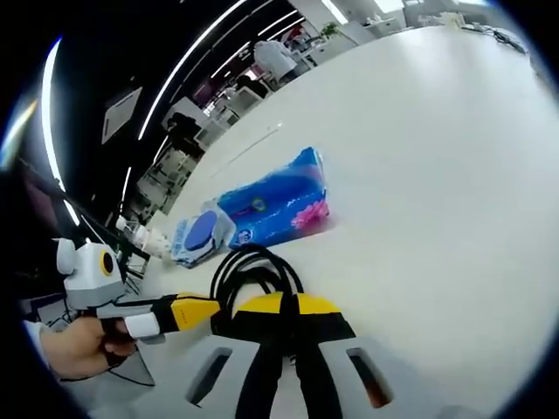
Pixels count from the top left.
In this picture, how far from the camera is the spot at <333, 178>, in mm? The spot at <333, 178> sits about 177 millimeters away.
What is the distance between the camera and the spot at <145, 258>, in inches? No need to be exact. It's about 28 inches away.
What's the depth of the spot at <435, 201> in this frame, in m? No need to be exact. 0.10 meters, roughly.
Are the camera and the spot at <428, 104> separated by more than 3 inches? Yes
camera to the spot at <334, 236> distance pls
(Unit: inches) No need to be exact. That's 5 inches.
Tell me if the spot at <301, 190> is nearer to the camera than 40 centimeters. Yes
